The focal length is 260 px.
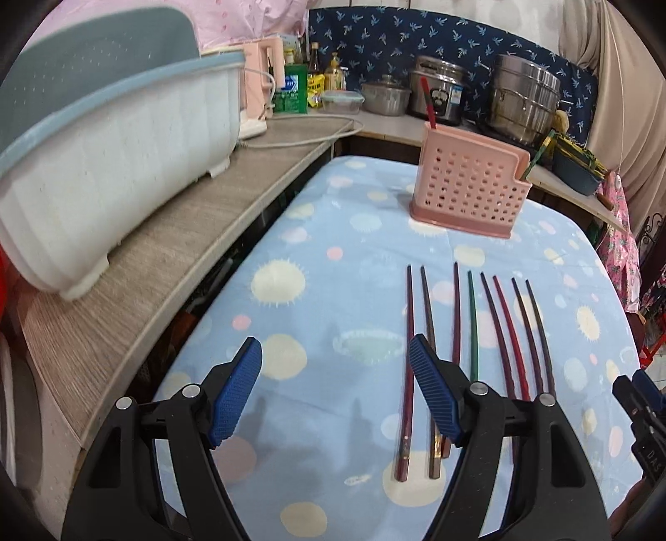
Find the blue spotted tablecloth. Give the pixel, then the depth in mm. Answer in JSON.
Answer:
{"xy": [333, 291], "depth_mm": 278}

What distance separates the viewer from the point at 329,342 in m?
0.23

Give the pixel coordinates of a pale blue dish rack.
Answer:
(104, 137)

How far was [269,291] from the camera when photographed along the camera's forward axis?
275mm

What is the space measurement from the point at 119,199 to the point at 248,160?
0.24m

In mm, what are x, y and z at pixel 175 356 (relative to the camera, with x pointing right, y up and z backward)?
(-164, -90, -218)

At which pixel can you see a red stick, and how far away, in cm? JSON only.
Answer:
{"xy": [428, 104], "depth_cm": 25.8}

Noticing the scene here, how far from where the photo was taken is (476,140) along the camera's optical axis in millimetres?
313

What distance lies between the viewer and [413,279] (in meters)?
0.29

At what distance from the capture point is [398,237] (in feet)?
1.13

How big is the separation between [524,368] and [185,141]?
1.496 ft

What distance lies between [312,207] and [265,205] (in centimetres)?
10.0

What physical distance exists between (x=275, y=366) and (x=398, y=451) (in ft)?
0.43

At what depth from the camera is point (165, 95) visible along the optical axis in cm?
17.5

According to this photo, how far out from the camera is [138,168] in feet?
0.62

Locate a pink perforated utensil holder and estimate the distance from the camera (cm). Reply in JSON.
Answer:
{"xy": [468, 189], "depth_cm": 31.9}

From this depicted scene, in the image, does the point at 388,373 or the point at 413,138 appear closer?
the point at 388,373

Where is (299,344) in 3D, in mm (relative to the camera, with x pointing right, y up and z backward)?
(-33, -70, -232)

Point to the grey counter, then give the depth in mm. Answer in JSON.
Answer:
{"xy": [175, 258], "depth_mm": 217}

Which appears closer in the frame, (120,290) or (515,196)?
(120,290)

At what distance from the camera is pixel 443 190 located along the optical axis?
1.101ft

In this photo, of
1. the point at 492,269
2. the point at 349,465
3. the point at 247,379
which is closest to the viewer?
the point at 247,379

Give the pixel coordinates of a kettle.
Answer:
[266, 79]
